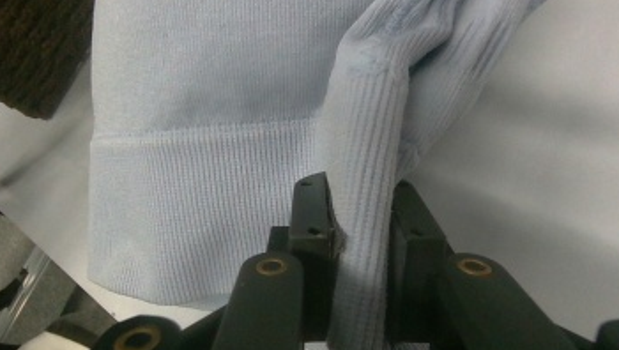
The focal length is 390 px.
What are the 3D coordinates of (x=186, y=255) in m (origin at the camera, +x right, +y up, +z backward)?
(-0.038, -0.025, -0.120)

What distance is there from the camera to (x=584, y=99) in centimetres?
15.1

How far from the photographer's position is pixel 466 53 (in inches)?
3.67

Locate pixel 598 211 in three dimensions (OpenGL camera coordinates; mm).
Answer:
(105, -13, -137)

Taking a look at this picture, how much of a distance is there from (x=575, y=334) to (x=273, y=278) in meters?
0.05

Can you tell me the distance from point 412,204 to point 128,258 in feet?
0.32

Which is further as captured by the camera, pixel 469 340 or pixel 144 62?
pixel 144 62

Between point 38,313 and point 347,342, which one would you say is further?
point 38,313

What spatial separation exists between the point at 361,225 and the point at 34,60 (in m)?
0.30

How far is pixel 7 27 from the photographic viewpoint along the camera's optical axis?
262mm

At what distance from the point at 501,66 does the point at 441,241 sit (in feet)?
0.41

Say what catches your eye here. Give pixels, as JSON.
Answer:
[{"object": "flat hem band", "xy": [195, 195]}]

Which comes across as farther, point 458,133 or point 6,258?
point 6,258

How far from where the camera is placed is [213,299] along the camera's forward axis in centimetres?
12.7

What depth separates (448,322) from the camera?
0.07 metres

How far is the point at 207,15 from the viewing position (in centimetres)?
10.6

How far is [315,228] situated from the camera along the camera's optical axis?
80 millimetres

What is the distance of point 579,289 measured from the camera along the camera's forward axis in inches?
5.21
